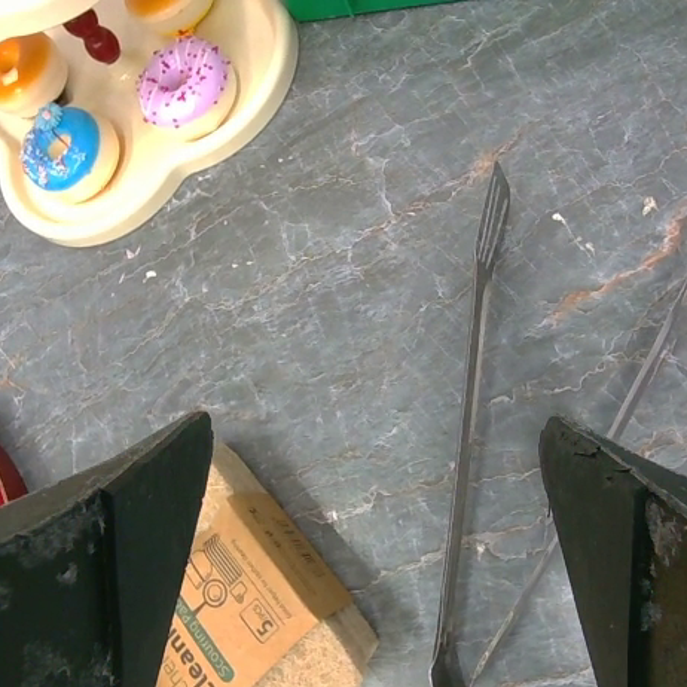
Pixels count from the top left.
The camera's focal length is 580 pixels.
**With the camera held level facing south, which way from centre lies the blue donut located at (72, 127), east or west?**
East

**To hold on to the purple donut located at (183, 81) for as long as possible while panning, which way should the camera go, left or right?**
Left

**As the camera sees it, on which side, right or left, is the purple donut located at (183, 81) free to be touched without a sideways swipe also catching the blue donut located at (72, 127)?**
Right

